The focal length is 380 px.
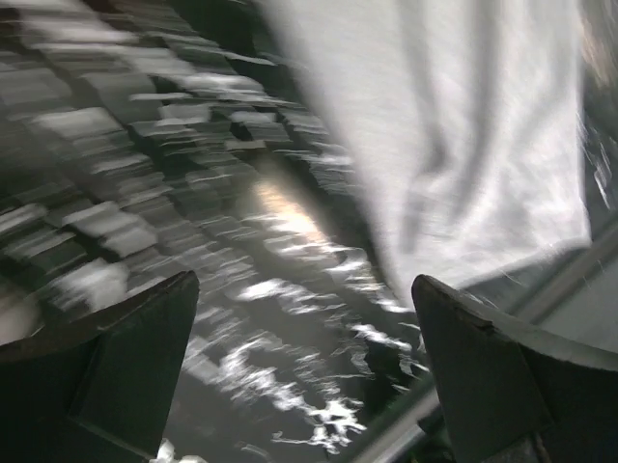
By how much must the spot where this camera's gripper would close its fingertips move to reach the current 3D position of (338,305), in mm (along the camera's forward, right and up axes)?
(181, 26, -42)

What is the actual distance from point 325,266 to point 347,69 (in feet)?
0.50

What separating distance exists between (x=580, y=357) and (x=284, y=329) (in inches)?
11.18

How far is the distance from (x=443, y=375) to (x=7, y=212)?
0.34 metres

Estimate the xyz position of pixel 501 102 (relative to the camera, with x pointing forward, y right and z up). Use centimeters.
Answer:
(27.5, 14.1, 9.8)

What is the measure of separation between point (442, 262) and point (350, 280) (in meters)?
0.08

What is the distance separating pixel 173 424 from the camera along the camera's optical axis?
1.221 ft

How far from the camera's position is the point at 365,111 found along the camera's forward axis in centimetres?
27.2

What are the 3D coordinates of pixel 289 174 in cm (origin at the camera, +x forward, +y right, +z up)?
(29.0, -1.6, 4.7)

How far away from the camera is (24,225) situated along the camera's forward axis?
0.30 metres

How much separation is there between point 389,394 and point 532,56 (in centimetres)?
31.0

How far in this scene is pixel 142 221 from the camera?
0.30 meters

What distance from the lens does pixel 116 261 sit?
1.023 feet

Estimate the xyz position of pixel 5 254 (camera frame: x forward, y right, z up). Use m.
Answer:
(0.307, -0.252, -0.016)

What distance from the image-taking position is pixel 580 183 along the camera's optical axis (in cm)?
29.7

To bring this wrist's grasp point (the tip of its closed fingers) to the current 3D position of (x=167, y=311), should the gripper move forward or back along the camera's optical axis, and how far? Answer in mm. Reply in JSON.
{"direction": "back", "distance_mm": 31}

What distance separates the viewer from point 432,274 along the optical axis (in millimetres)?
321

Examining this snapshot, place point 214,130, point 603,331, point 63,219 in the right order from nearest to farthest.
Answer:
1. point 214,130
2. point 63,219
3. point 603,331

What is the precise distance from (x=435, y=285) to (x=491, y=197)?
0.20 metres

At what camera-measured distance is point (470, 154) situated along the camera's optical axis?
287mm

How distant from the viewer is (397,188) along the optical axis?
295 mm

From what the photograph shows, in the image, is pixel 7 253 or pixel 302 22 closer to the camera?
pixel 302 22

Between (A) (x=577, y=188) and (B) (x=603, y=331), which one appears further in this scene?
(B) (x=603, y=331)

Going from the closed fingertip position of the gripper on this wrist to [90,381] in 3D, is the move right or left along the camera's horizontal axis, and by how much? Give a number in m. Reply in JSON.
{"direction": "left", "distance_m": 0.044}

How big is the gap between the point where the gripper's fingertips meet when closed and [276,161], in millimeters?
158

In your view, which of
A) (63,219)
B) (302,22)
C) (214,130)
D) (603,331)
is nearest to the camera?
(302,22)

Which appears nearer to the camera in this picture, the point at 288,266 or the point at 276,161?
the point at 276,161
